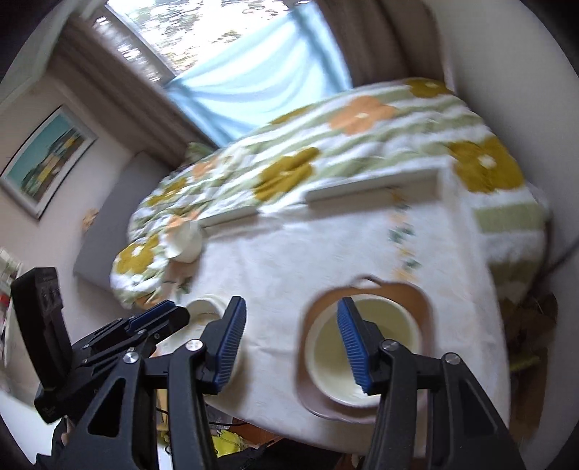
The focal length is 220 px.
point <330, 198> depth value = 38.4cm
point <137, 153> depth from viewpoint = 134.8cm
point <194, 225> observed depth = 50.5cm
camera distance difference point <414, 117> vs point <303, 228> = 23.6cm
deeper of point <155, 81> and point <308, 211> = point <155, 81>
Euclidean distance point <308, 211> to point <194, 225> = 28.6cm
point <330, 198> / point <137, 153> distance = 174.5cm
